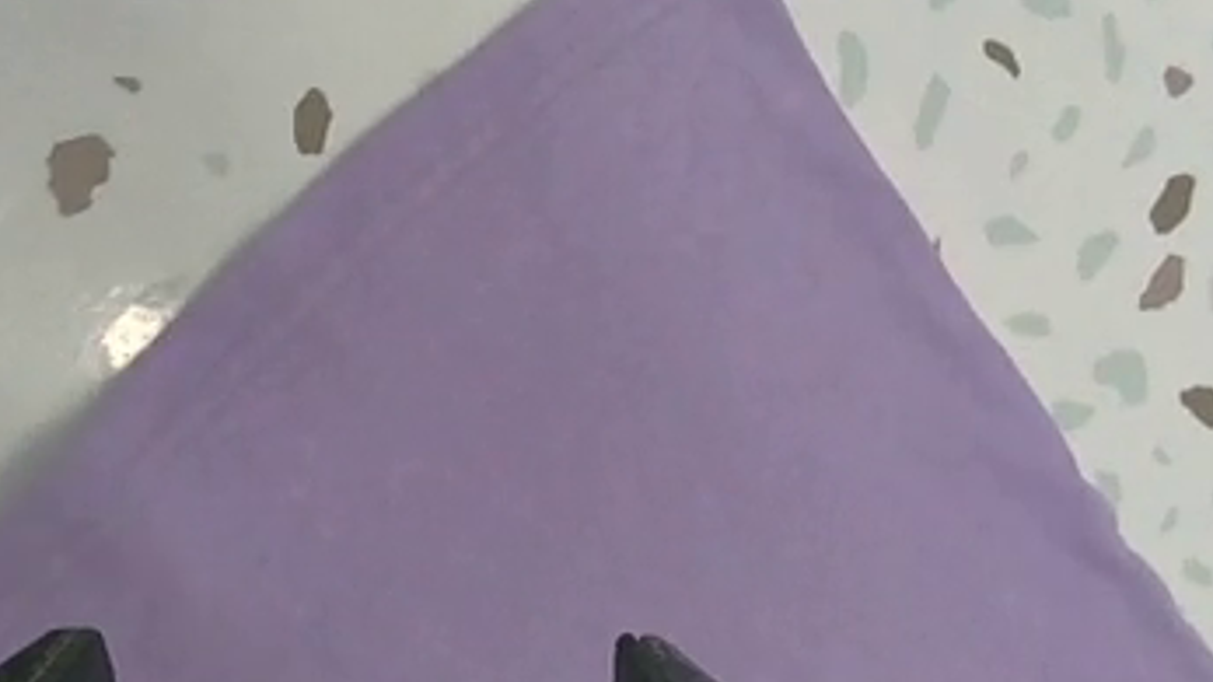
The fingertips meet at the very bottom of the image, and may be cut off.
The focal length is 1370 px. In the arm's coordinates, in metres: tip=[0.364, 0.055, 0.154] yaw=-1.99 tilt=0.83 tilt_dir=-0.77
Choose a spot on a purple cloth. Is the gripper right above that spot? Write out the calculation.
Purple cloth: at (606, 354)
Spot straight below the gripper: (134, 501)
Gap right in the image ~ 0.110 m
Gap up in the image ~ 0.030 m
Image right, in the arm's axes = (cos(yaw), sin(yaw)) = (cos(-1.99), sin(-1.99)) = (-0.407, -0.913)
Image up, in the arm's axes = (-sin(yaw), cos(yaw)) = (0.913, -0.407)
Move = gap right * image right + gap up * image up = 0.110 * (-0.407, -0.913) + 0.030 * (0.913, -0.407) = (-0.017, -0.113) m
Target = tip + move = (0.364, 0.055) + (-0.017, -0.113) = (0.347, -0.058) m
Distance to move = sqrt((-0.017)**2 + (-0.113)**2) = 0.114 m
Lined up (within 0.02 m)? 0.114 >= 0.02, so no
